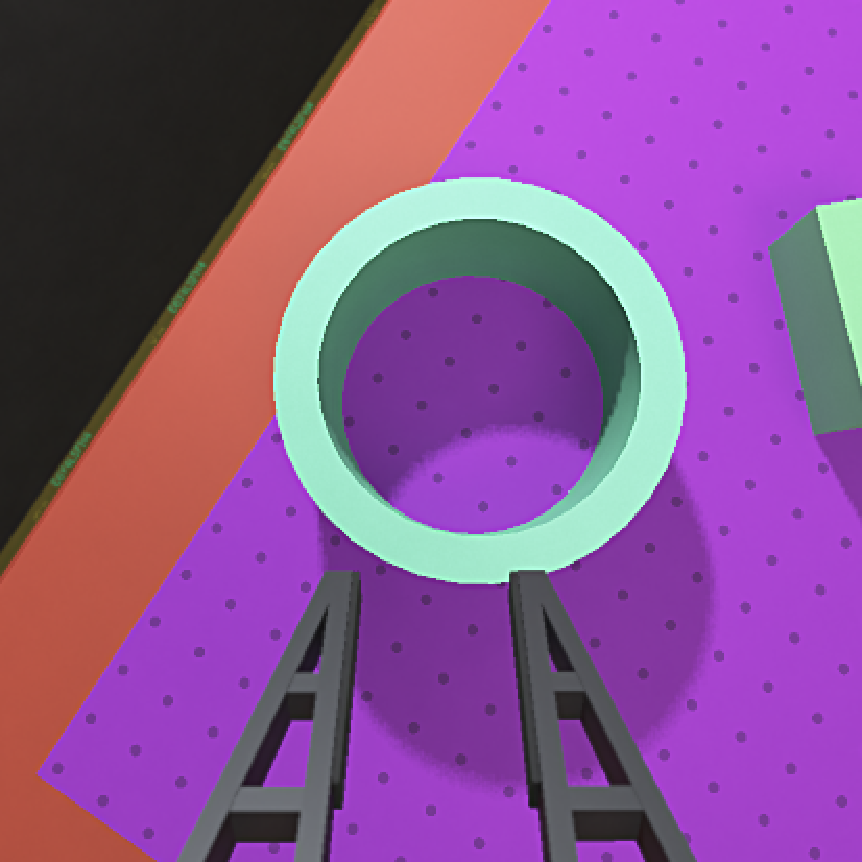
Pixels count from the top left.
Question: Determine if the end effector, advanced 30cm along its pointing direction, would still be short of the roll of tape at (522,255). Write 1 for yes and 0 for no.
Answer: 0

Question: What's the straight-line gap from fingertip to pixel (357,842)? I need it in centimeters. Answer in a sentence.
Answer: The fingertips are 13.8cm from pixel (357,842).

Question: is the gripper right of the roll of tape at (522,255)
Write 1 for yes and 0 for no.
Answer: 0

